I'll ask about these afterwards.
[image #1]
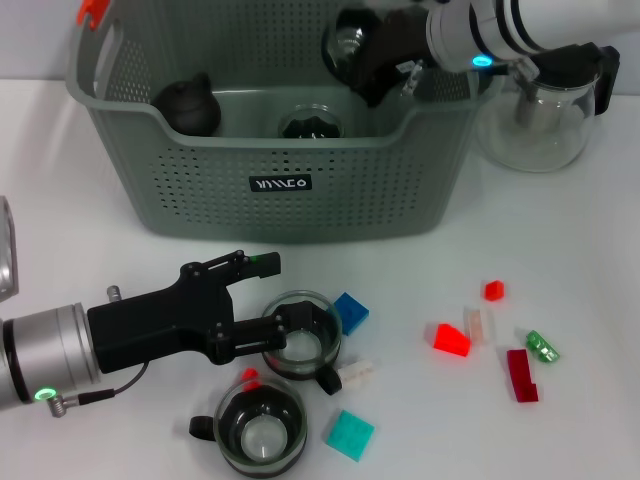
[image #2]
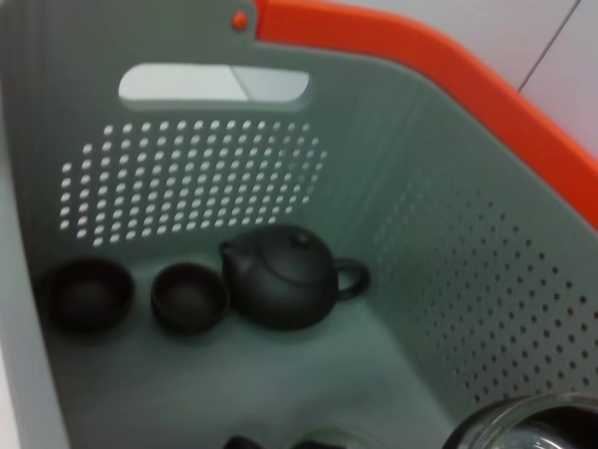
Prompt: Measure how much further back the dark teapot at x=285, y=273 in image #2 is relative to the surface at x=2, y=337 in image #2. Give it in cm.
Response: Seen from the camera, the dark teapot at x=285, y=273 in image #2 lies further off than the surface at x=2, y=337 in image #2 by about 20.6 centimeters.

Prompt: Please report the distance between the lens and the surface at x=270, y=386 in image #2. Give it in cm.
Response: From where the picture was taken, the surface at x=270, y=386 in image #2 is about 34.5 centimeters away.

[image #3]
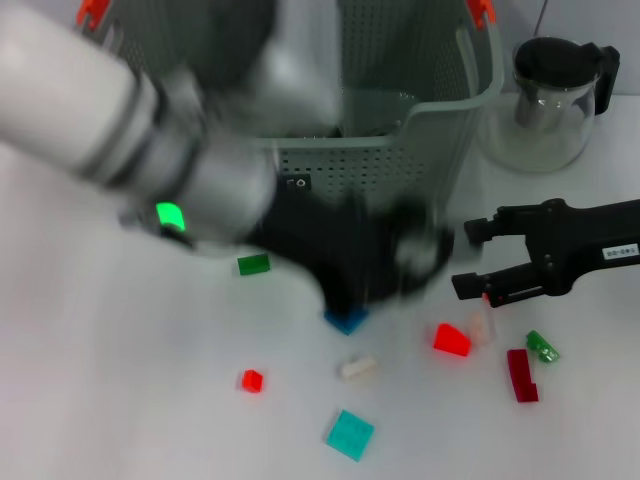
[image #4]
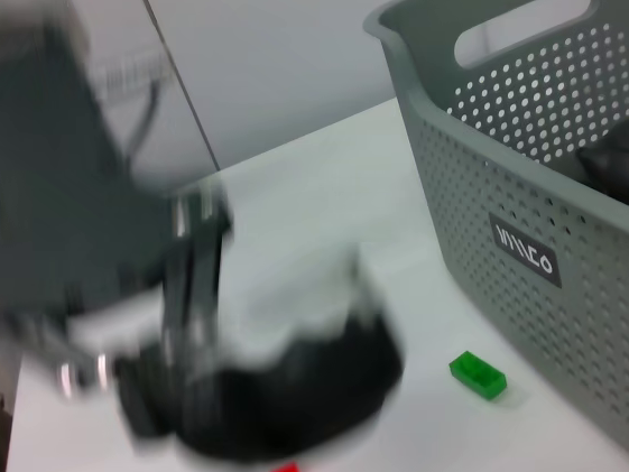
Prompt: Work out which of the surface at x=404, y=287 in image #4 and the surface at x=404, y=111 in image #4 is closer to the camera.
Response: From the camera's viewpoint, the closer of the surface at x=404, y=287 in image #4 and the surface at x=404, y=111 in image #4 is the surface at x=404, y=111 in image #4.

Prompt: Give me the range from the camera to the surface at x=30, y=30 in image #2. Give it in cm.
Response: The range from the camera to the surface at x=30, y=30 in image #2 is 22.8 centimeters.

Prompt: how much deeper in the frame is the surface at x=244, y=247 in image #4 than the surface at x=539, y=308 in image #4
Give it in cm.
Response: The range offset of the surface at x=244, y=247 in image #4 beyond the surface at x=539, y=308 in image #4 is 27.1 centimeters.

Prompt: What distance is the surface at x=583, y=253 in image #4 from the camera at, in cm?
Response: The surface at x=583, y=253 in image #4 has a depth from the camera of 27.3 centimeters.

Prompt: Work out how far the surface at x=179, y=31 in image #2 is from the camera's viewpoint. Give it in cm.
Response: By my estimate, the surface at x=179, y=31 in image #2 is 27.1 centimeters from the camera.

